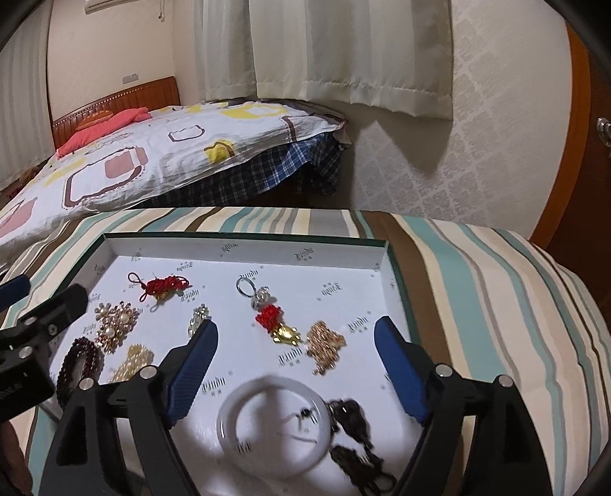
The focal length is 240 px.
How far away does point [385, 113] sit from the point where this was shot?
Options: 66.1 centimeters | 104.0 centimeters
66.1 centimeters
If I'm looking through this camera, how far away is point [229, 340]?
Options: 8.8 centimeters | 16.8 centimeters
16.8 centimeters
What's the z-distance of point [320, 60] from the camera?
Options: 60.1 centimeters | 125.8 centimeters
60.1 centimeters
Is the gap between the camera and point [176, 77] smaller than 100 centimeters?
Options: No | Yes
No
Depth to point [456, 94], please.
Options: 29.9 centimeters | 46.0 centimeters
46.0 centimeters
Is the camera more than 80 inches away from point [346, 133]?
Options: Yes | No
No
